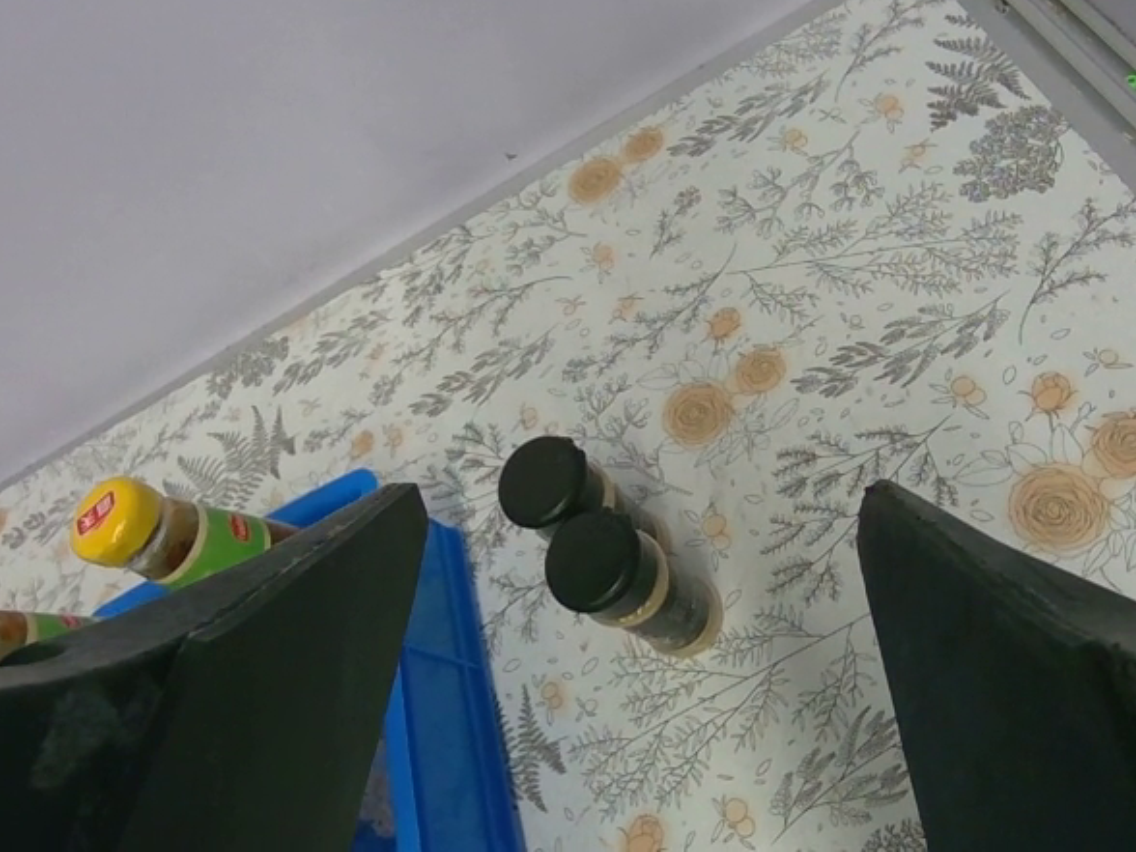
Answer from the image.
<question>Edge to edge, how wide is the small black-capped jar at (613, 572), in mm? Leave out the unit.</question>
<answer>38</answer>
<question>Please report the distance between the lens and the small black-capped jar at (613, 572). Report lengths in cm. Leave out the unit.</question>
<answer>31.5</answer>
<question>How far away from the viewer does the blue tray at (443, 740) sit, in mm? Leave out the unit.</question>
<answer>369</answer>
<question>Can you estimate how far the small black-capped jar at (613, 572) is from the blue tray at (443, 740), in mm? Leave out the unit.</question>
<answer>128</answer>
